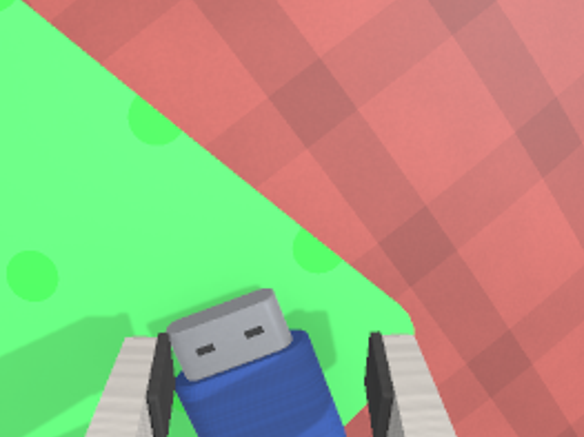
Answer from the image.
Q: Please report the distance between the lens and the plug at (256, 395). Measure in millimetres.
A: 118 millimetres
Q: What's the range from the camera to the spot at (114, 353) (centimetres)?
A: 12.3 centimetres
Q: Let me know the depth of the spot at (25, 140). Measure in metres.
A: 0.111 metres
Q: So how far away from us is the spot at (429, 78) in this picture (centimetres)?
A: 12.0 centimetres
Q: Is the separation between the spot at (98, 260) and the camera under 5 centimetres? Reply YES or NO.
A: NO
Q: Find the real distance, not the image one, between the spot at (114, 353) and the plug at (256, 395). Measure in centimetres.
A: 2.9 centimetres
